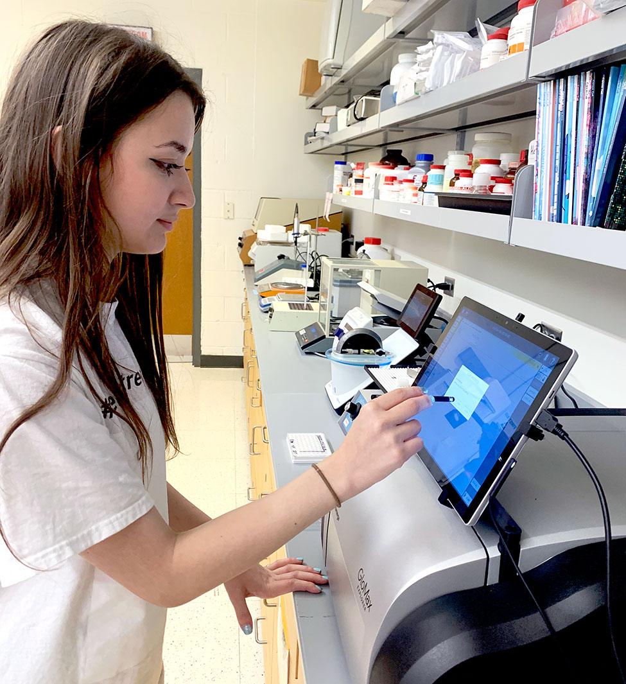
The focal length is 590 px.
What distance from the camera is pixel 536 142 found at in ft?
3.47

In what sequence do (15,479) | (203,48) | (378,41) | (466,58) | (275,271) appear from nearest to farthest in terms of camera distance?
(15,479) → (466,58) → (378,41) → (275,271) → (203,48)

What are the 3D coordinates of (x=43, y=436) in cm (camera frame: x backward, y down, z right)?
(-64, 10, -29)

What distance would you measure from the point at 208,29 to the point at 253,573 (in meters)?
4.04

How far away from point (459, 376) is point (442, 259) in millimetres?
1584

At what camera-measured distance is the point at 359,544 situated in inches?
30.9

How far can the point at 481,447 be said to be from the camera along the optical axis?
2.56 feet

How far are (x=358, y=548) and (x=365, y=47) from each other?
6.59 feet

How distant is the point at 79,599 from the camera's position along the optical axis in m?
0.80

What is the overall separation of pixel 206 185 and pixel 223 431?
187 centimetres

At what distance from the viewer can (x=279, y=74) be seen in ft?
13.8

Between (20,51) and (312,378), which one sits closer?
(20,51)

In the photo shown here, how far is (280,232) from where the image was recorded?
12.1ft

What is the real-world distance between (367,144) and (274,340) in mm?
1489

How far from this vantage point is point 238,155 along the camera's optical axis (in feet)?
14.2

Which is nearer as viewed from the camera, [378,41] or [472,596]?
[472,596]

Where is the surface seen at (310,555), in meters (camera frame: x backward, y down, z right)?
(-1.05, 0.38, 0.00)

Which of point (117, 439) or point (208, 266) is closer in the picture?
point (117, 439)

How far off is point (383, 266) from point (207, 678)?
1536 mm

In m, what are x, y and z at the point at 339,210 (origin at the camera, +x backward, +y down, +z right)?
(-4.10, -0.91, 0.18)

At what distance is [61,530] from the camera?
657 millimetres

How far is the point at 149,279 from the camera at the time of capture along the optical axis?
1081mm

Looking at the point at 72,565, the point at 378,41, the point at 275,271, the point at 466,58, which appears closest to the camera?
the point at 72,565
